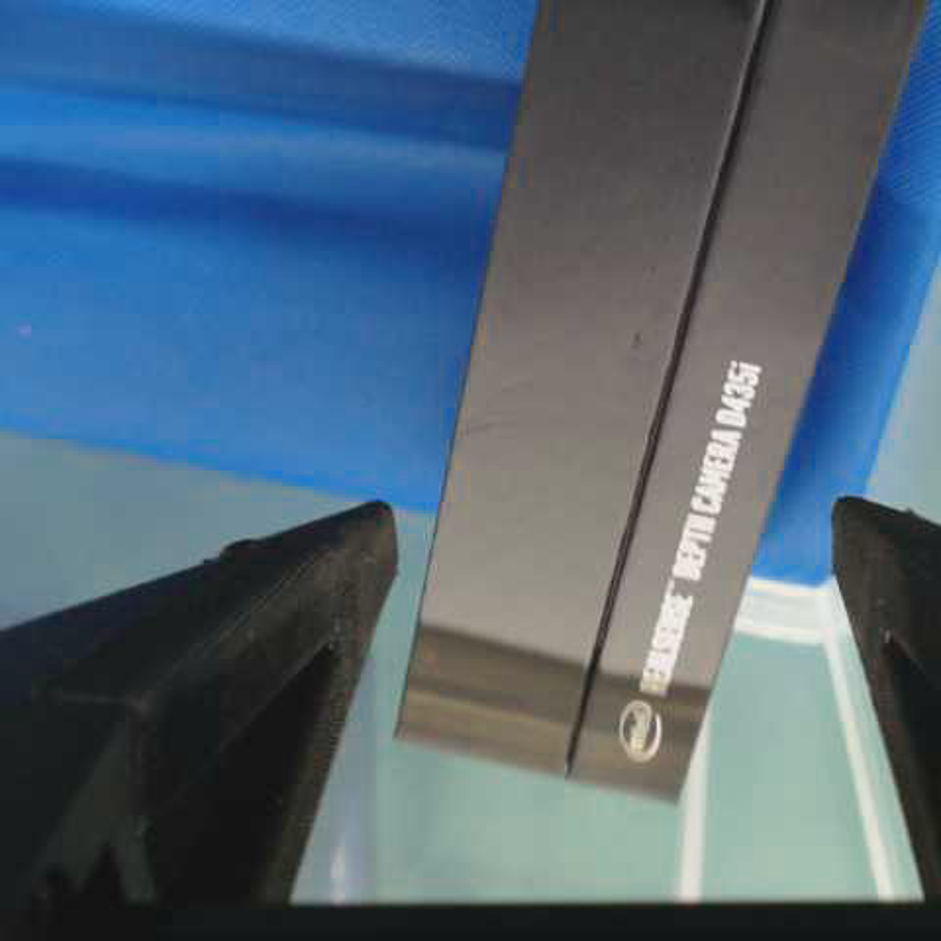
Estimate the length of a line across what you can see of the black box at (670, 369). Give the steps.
True size ≈ 5.1 cm
Edge pixels: (480, 323), (802, 401)
Size in the image = sqrt((802 - 480)^2 + (401 - 323)^2) = 331 px
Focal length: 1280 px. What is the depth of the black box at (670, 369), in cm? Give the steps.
Distance from the camera = focal length * true size / size in the image = 1280 * 5.1 / 331 = 19.7 cm
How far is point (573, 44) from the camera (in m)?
0.177
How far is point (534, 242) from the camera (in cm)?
18.8
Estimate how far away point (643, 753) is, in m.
0.222
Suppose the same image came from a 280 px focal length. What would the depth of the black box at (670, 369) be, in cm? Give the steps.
Distance from the camera = focal length * true size / size in the image = 280 * 5.1 / 331 = 4.3 cm
